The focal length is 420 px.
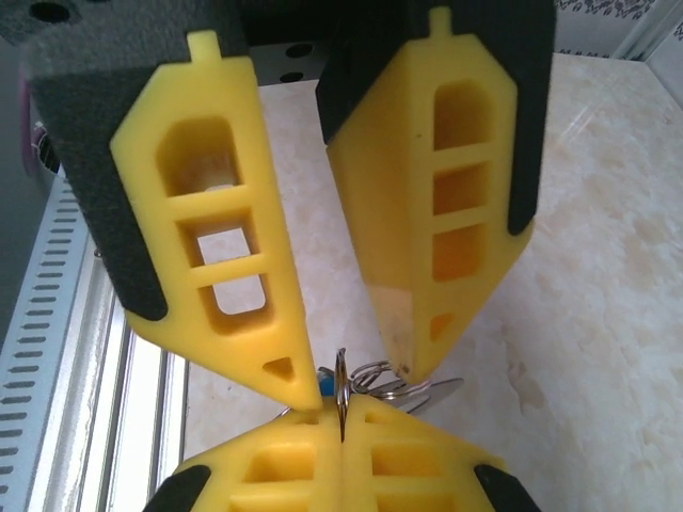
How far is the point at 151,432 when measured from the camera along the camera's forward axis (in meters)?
0.290

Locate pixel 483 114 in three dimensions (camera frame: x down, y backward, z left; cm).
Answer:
(-2.4, -6.8, -2.3)

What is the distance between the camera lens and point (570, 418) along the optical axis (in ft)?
1.148

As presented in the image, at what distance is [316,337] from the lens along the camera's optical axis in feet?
1.140

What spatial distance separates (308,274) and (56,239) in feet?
0.710

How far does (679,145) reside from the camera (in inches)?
23.34

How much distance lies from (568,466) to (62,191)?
49.0 cm

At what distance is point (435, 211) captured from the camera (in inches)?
3.25

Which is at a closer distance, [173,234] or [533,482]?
[173,234]

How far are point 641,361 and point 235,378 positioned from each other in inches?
17.58

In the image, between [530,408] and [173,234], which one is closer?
[173,234]

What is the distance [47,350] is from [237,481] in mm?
319

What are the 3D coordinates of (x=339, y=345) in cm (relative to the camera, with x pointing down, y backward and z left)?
(7.0, -34.8, 0.2)

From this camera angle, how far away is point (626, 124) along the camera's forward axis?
23.54 inches

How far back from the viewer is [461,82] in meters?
0.064

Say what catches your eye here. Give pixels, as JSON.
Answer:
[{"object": "keyring", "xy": [339, 387]}, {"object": "keys", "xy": [415, 387]}]

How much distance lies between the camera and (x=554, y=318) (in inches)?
15.73
